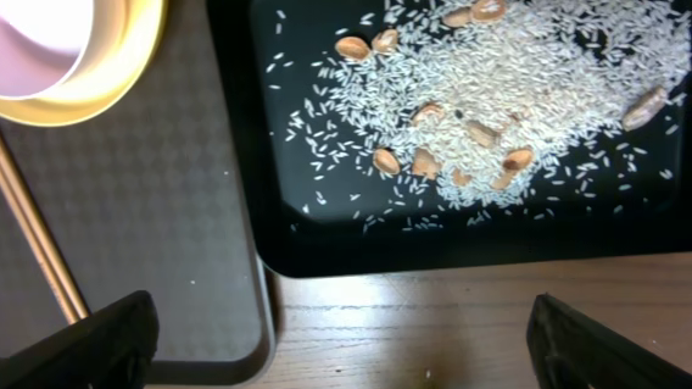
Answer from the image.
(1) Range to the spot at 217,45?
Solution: Looks like 8.3in.
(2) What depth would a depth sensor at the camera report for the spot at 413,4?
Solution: The camera is 9.0in from the spot at 413,4.
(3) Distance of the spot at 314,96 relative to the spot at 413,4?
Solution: approx 3.2in
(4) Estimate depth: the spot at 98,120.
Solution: About 10.7in from the camera.
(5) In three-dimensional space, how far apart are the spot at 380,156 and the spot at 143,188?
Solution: Somewhere around 6.8in.
